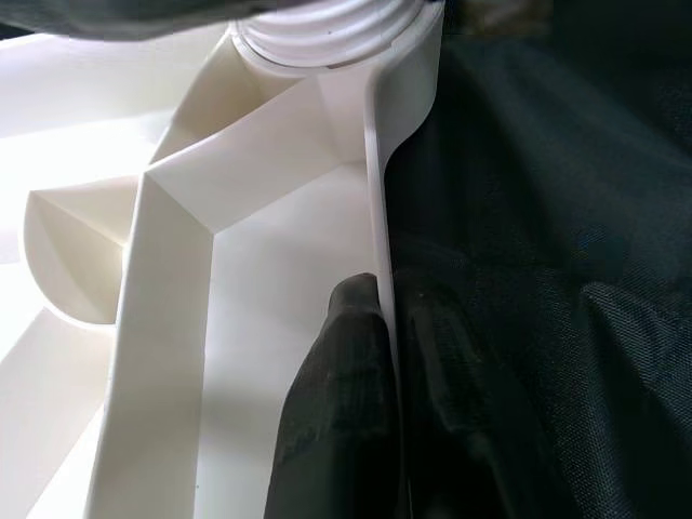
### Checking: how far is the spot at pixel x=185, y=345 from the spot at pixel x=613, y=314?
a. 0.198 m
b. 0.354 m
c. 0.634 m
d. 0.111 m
d.

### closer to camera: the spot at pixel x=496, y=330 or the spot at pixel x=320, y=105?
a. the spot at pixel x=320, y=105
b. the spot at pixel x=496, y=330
b.

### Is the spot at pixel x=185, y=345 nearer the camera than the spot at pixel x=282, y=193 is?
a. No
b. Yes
b.

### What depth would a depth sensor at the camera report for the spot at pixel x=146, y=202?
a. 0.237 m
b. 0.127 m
b.

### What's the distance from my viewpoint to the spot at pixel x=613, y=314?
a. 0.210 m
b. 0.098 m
b.

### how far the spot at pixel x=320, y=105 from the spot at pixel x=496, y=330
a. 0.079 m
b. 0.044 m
a.

